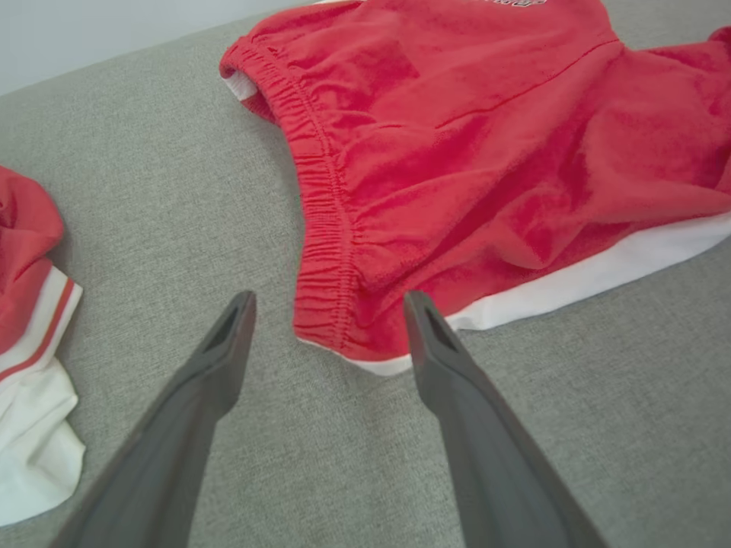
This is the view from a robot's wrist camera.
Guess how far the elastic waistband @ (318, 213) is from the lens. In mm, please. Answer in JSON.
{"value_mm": 142}
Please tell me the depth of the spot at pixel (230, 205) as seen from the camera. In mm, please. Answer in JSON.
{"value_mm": 185}
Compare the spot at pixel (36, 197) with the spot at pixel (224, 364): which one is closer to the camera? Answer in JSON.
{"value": "spot at pixel (224, 364)"}
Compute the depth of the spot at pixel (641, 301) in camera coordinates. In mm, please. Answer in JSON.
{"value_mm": 173}
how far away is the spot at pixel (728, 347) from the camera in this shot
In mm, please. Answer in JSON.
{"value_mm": 171}
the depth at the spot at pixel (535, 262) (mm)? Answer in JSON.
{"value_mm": 155}
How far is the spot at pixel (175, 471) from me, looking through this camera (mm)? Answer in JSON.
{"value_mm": 60}
